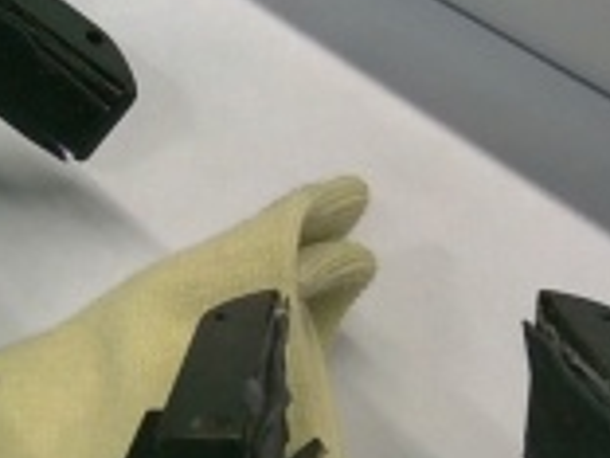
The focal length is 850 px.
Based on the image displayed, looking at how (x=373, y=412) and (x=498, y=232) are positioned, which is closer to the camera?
(x=373, y=412)

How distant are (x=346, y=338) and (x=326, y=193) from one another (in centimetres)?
3.7

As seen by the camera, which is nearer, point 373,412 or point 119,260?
point 373,412

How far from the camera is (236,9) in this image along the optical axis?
20.8cm

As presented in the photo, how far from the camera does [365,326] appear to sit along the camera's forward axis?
149mm

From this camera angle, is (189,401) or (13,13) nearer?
(189,401)

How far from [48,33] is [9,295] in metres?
0.05

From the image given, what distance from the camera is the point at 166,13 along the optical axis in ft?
0.69

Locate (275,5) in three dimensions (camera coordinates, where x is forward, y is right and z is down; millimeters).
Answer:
(207, -7, -52)

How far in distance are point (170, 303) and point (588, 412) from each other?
0.05 meters

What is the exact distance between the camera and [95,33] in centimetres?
15.2

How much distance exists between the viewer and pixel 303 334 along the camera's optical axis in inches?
3.89

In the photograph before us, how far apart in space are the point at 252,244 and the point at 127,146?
0.08 metres

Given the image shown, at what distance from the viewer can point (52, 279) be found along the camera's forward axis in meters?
0.16

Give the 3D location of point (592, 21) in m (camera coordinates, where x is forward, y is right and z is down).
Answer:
(0.167, 0.056, -0.040)

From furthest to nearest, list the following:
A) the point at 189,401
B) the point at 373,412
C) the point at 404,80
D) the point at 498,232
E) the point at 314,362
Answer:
the point at 404,80
the point at 498,232
the point at 373,412
the point at 314,362
the point at 189,401

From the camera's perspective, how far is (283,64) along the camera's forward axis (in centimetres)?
19.4

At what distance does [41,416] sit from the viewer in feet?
0.32

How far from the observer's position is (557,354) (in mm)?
86

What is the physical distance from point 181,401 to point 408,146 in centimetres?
11.1

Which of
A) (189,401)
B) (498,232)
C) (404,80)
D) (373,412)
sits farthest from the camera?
(404,80)

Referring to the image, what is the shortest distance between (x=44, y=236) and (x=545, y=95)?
106 millimetres

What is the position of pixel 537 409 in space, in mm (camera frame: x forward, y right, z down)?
(90, 25, 20)
